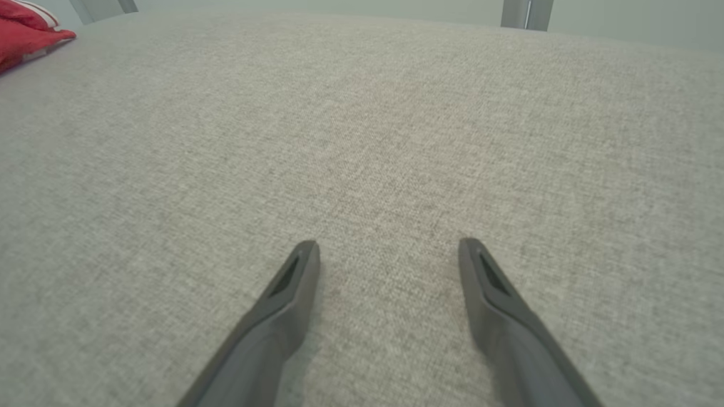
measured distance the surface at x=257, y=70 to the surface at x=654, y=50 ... 0.242 m.
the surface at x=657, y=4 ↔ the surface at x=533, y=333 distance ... 0.589 m.
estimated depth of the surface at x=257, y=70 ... 0.226 m.
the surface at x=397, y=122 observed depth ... 0.161 m.
